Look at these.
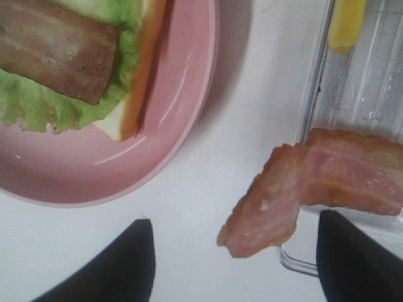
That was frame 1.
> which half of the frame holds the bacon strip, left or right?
left
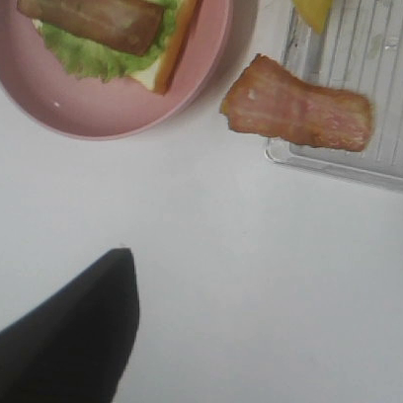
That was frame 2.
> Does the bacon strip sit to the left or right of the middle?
right
